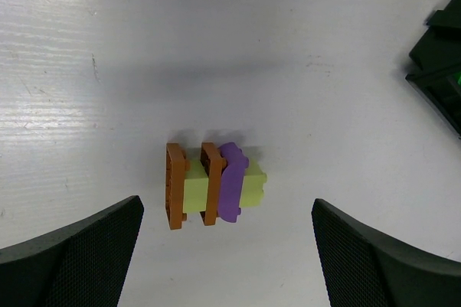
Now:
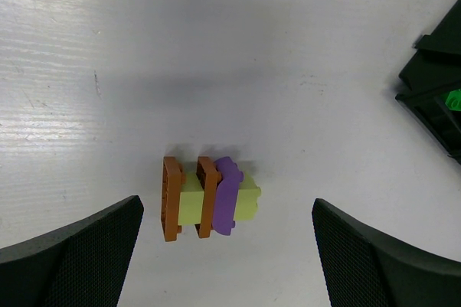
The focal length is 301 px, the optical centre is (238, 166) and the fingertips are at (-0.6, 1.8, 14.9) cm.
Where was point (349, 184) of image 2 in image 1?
[356, 169]
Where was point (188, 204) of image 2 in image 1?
[193, 191]
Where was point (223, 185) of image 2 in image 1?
[228, 171]
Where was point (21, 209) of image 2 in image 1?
[24, 199]
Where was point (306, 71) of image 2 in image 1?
[312, 52]
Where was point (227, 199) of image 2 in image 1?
[233, 186]
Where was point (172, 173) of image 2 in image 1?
[176, 160]
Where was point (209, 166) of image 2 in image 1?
[213, 152]
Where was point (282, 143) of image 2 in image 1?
[288, 128]
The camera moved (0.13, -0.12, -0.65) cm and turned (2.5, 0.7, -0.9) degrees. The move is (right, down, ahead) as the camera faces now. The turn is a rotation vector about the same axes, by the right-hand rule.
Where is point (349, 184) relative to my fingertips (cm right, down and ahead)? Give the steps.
Same point in image 1: (356, 169)
Lens distortion: small
Corrected for the turn = (356, 169) rotated by (-2.5, -0.7, 0.9) degrees = (352, 184)
Shift in x = 352 - 349 = 3 px, too small to triangulate
Depth by eye ~ 33.5 cm
Right of the camera = (x - centre x) * depth / focal length = (349 - 238) * 33.5 / 301 = 12.4 cm
Down from the camera = (y - centre y) * depth / focal length = (184 - 166) * 33.5 / 301 = 2.0 cm
From the fingertips = (right, down, depth) - fingertips = (12.4, 2.0, 33.5) - (-0.6, 1.8, 14.9) = (13.0, 0.2, 18.6) cm
If I closed now, would that point be between the fingertips? no
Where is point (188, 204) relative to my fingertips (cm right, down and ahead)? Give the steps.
Same point in image 1: (193, 191)
Lens distortion: small
Corrected for the turn = (193, 191) rotated by (-2.5, -0.7, 0.9) degrees = (189, 204)
Shift in x = 189 - 188 = 1 px, too small to triangulate
Depth by eye ~ 23.8 cm
Right of the camera = (x - centre x) * depth / focal length = (188 - 238) * 23.8 / 301 = -4.0 cm
Down from the camera = (y - centre y) * depth / focal length = (204 - 166) * 23.8 / 301 = 3.0 cm
From the fingertips = (right, down, depth) - fingertips = (-4.0, 3.0, 23.8) - (-0.6, 1.8, 14.9) = (-3.4, 1.2, 8.9) cm
If I closed now, would that point be between the fingertips? no
